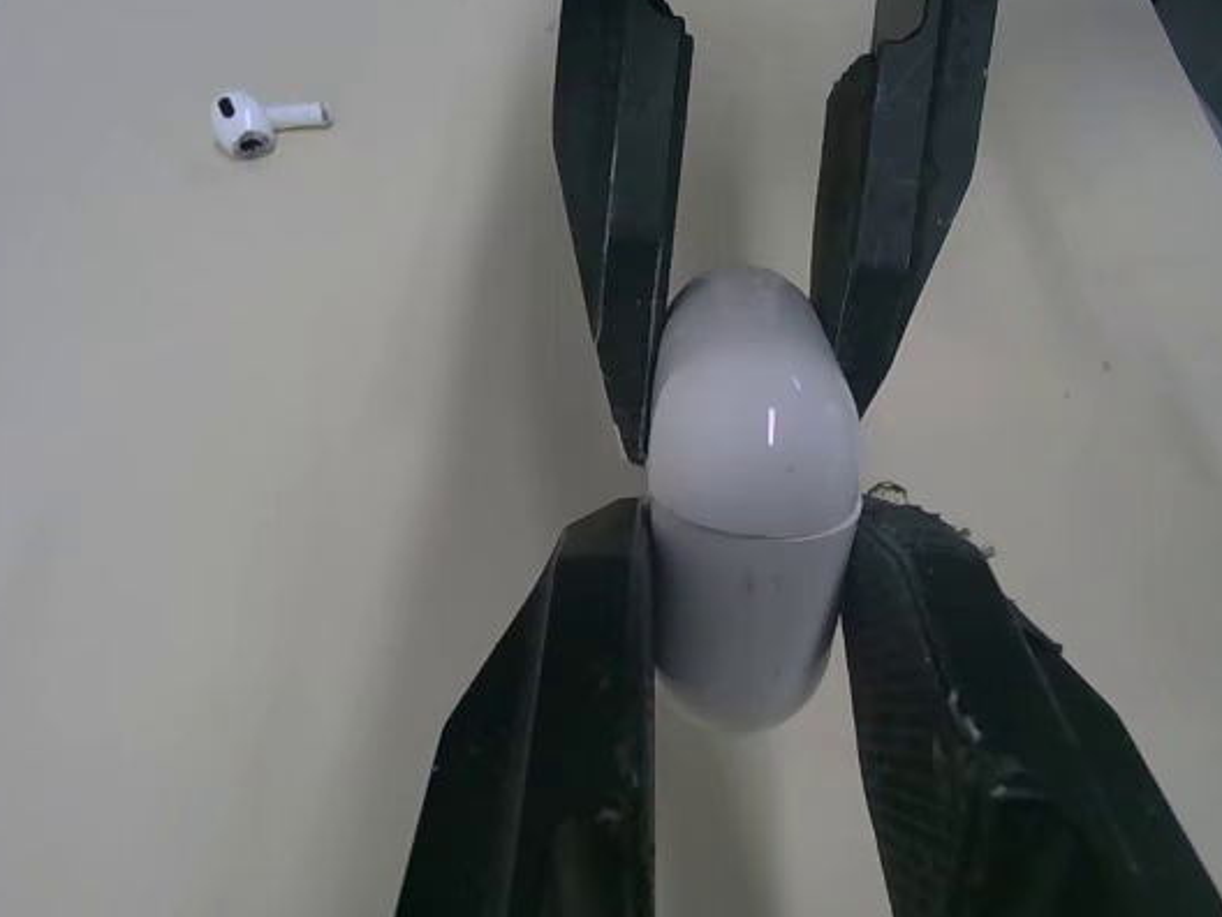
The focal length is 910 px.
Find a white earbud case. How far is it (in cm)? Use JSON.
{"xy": [748, 455], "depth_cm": 7.7}
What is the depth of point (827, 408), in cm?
8.1
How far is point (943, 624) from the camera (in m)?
0.069
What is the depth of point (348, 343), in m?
0.207
